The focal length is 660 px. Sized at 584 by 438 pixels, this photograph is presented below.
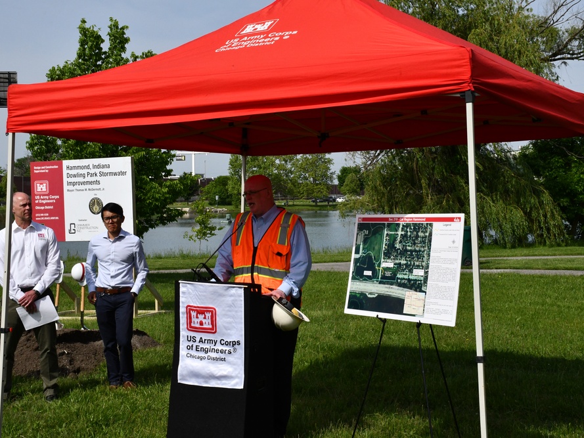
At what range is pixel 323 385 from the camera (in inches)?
249

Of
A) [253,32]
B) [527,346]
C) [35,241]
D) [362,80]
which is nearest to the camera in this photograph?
[362,80]

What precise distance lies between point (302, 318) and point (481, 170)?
1854 cm

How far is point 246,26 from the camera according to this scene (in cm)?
517

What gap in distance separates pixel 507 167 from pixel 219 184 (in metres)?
39.7

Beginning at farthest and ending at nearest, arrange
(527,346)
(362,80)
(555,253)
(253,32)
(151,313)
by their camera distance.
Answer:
(555,253)
(151,313)
(527,346)
(253,32)
(362,80)

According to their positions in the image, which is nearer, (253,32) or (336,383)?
(253,32)

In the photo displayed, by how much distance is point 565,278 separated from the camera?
14128mm

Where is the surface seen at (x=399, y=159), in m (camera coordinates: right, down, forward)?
(3.58, -1.96, 21.97)

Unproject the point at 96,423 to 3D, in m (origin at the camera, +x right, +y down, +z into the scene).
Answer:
(-1.59, 1.66, 5.34)

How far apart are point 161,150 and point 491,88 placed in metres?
13.8

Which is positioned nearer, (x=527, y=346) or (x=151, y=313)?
(x=527, y=346)

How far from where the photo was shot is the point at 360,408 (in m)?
4.82

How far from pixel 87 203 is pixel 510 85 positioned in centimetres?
776

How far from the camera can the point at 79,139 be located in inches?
228

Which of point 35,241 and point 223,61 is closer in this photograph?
point 223,61

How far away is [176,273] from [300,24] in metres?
13.4

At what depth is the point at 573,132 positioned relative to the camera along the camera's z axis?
5716 millimetres

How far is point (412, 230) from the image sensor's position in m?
4.64

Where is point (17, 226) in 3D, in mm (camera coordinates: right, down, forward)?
(-2509, 72, 6018)

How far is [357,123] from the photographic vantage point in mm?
6060

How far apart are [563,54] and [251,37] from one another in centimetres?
2849

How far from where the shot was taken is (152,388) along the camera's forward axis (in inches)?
246
